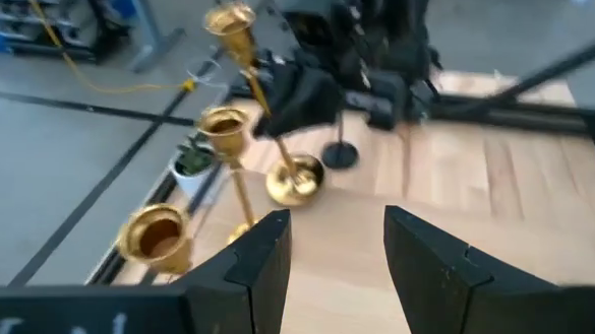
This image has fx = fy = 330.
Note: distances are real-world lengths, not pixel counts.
Kindly provide the distance between point column 418, row 149 and point column 389, row 20. 29.6 cm.
Kindly provide the distance between point column 534, row 96 and point column 179, row 10. 329.8 cm.
Kindly provide the distance between point column 354, row 257 and point column 277, row 99. 16.5 cm.
Say the depth of point column 534, row 96. 66.3 cm.
